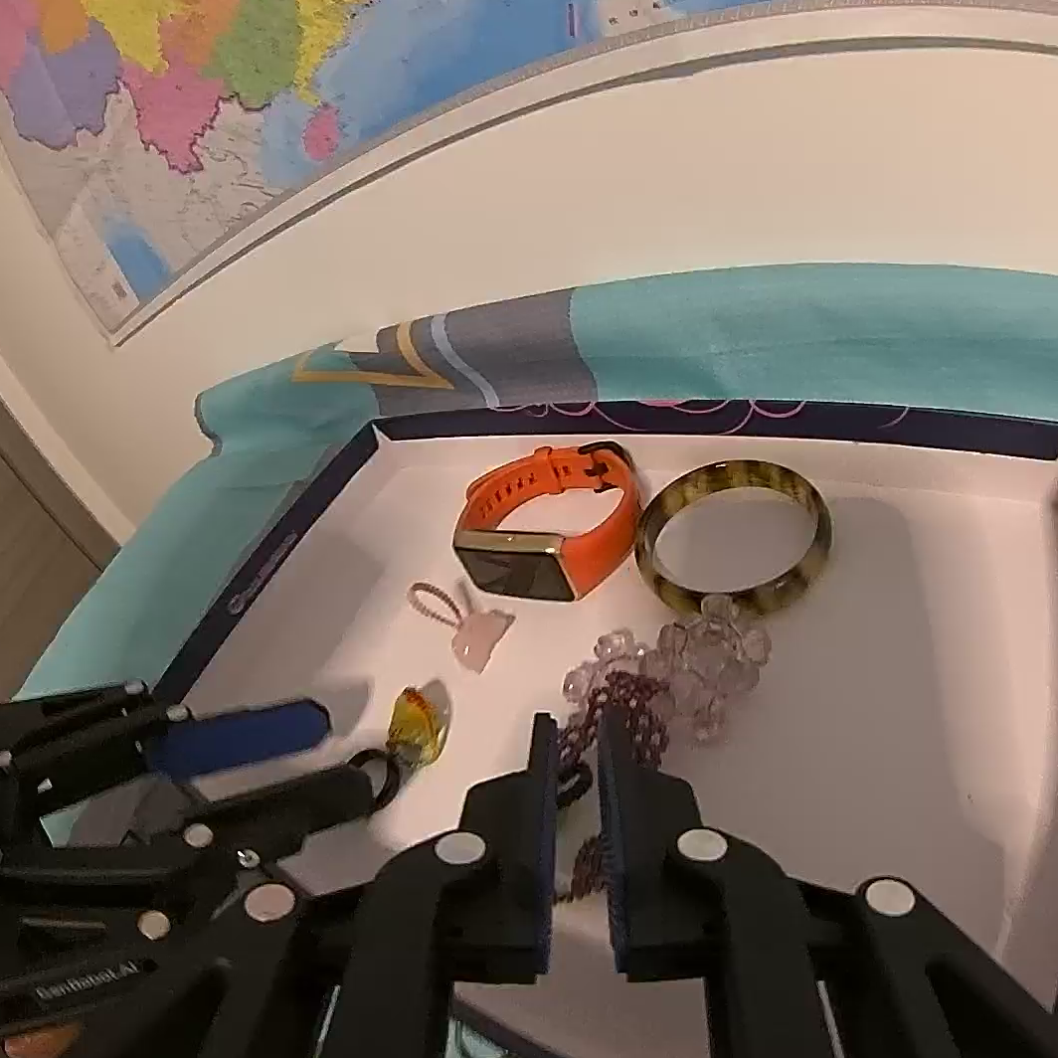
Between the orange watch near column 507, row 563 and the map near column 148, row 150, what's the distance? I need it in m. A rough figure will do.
About 0.44 metres
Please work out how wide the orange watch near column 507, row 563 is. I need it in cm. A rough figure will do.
About 6 centimetres
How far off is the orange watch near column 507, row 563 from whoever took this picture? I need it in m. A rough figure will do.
About 0.19 metres
